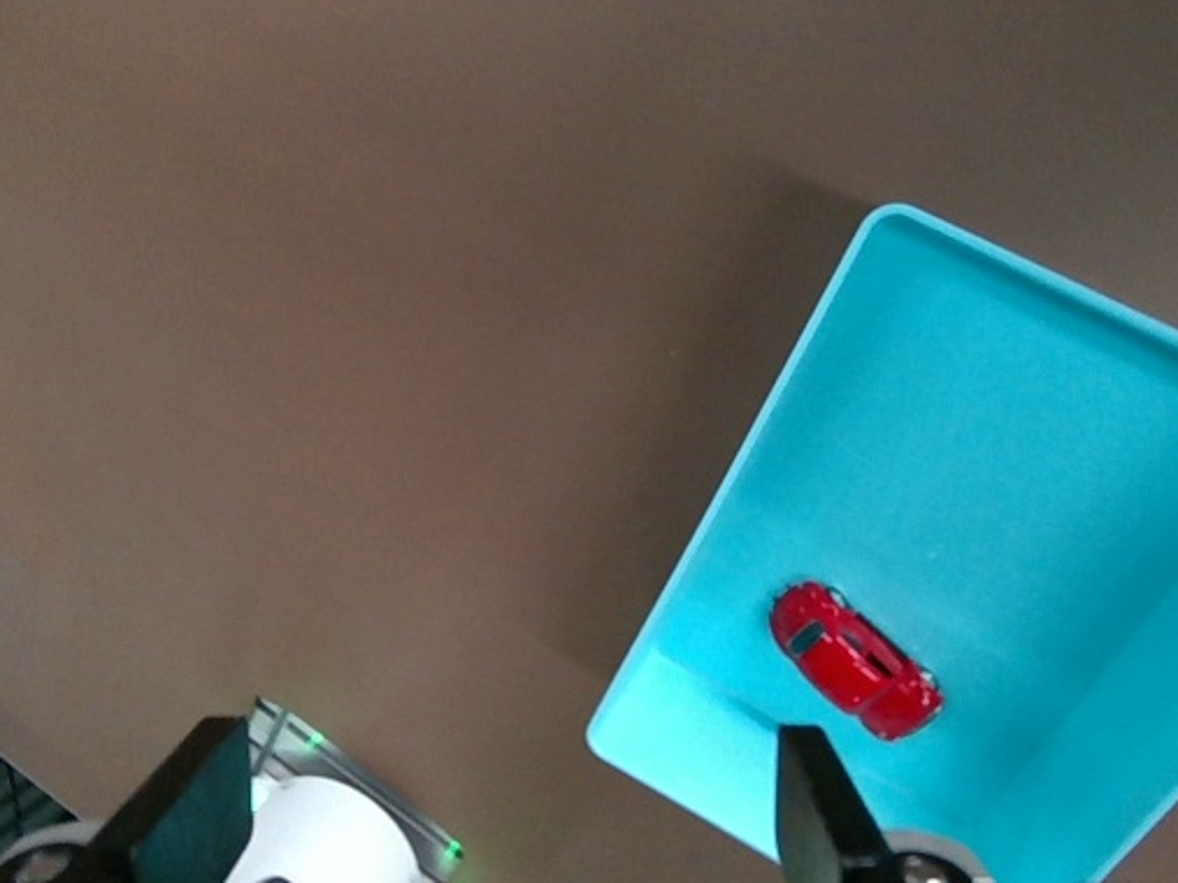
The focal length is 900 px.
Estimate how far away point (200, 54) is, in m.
0.532
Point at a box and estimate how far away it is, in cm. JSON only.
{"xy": [1132, 440], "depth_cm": 43.6}
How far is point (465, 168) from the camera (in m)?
0.503
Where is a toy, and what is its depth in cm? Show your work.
Location: (853, 663)
Edge pixels: (777, 597), (921, 726)
Size in the image = √((921 - 777)² + (726 - 597)²) = 193 px
True size ≈ 10.3 cm
Depth = focal length · true size / size in the image = 900 · 10.3 / 193 = 48.0 cm
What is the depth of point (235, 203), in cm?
55.1
